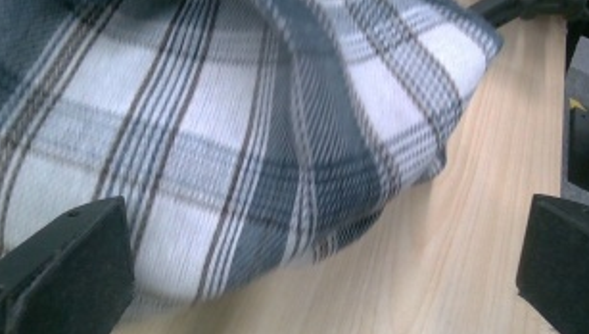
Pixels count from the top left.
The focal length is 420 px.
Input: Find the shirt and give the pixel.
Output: (194, 118)
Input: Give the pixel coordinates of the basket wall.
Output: not in frame
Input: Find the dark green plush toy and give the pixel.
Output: no dark green plush toy in this image
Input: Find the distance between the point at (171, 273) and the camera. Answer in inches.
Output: 3.7 in
